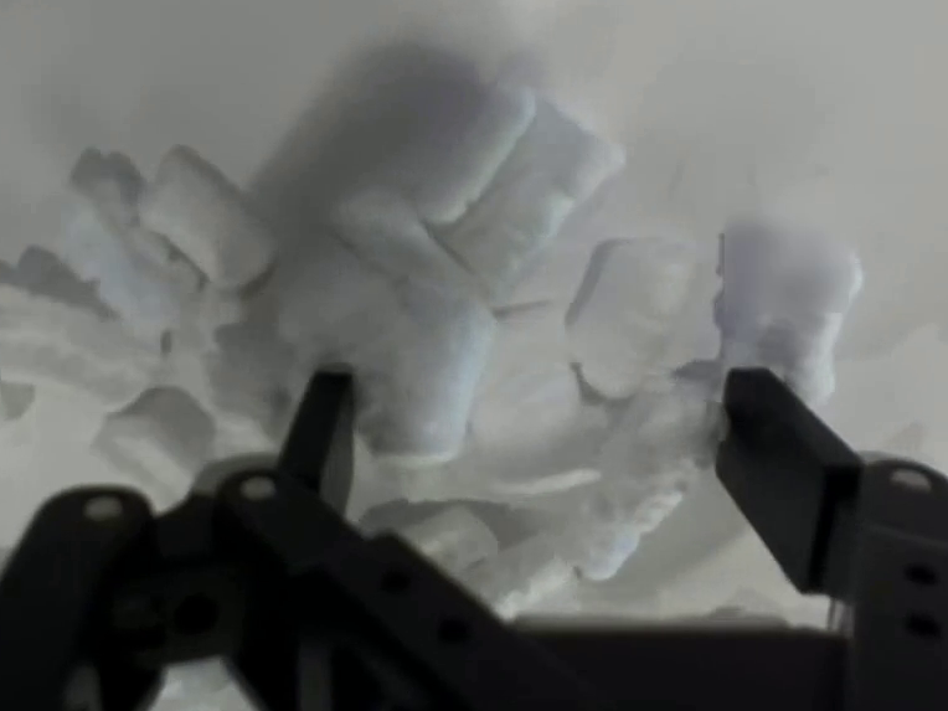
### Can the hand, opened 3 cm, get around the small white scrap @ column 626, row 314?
Yes.

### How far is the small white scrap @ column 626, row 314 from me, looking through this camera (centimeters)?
16.4 cm.

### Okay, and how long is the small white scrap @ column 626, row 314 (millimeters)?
30 mm.

